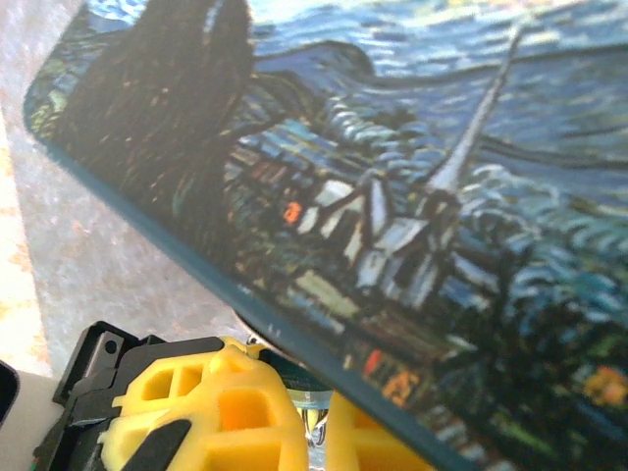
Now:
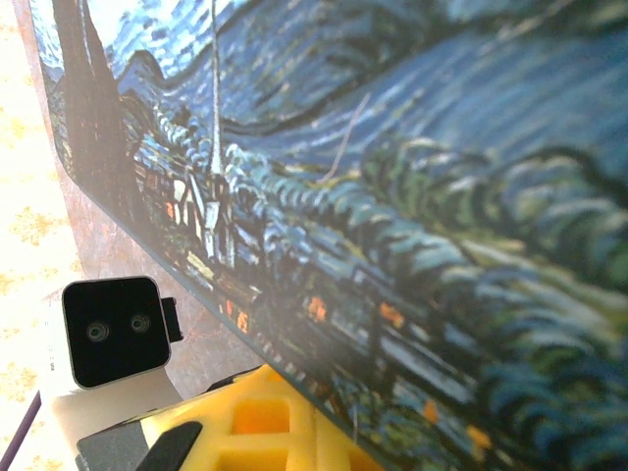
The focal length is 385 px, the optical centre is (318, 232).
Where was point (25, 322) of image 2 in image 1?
out of view
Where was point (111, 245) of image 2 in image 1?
[81, 242]
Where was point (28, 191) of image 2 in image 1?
out of view
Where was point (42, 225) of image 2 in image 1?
out of view
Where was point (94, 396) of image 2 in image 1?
hidden
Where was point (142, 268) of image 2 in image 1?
[121, 266]
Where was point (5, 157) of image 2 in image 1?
out of view
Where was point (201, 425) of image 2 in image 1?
on the gripper
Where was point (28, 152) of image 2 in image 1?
out of view
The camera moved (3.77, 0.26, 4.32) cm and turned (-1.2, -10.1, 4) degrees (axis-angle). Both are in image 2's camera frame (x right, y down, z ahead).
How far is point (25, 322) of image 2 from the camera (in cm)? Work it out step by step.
In image 1: out of view, so can't triangulate
Depth by eye ≈ 54.9 cm
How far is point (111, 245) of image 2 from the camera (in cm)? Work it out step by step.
In image 1: (81, 242)
Lens distortion: small
Without the rotation = (81, 242) rotated by (1.2, 10.1, -4) degrees = (167, 246)
Disparity in x = 167 − 111 = 56 px
Pixels from centre = 167 − 318 = -151 px
Depth = (focal length × move right − pixels from centre × move ahead) / disparity = (385 × 3.77 − (-151) × 4.32) / 56 = (1451.45 − (-652.32)) / 56 = 2103.77 / 56 = 37.6 cm
